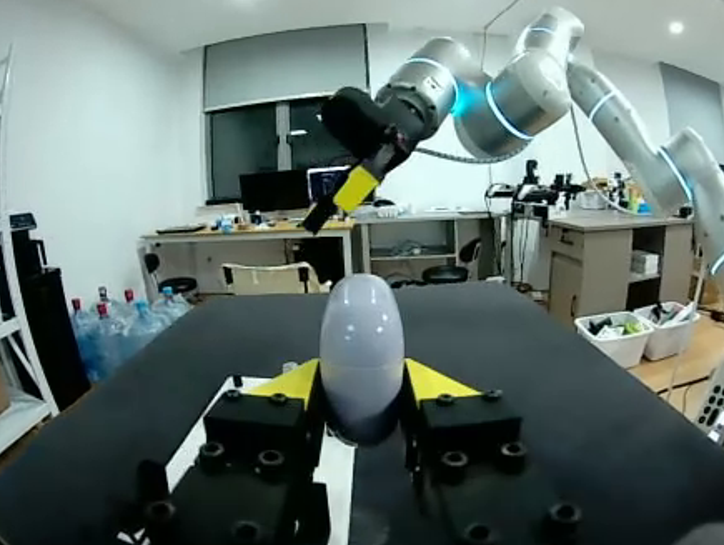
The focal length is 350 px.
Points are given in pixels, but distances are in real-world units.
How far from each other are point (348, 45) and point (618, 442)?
3.315 m

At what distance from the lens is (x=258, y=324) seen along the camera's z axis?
23.19 inches

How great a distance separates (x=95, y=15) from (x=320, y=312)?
8.942 feet

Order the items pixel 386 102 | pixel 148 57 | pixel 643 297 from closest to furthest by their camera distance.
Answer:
1. pixel 386 102
2. pixel 643 297
3. pixel 148 57

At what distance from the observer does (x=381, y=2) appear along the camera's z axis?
2.191 metres

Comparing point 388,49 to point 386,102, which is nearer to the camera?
point 386,102

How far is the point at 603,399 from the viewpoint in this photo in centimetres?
29.3

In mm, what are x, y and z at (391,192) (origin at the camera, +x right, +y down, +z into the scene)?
(246, -650, 2808)

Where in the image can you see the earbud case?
(362,357)

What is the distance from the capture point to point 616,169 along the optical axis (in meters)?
2.556

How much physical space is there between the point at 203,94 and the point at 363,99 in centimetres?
327.9

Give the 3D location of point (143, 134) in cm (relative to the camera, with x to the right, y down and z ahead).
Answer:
(-180.8, -108.3, 231.5)

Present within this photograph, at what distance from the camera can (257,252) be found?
111.57 inches

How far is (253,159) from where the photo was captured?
119.94 inches

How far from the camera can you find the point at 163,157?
2.634 metres

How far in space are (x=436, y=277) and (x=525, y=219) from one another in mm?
723

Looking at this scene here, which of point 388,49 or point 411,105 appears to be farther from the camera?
point 388,49

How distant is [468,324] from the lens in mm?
545
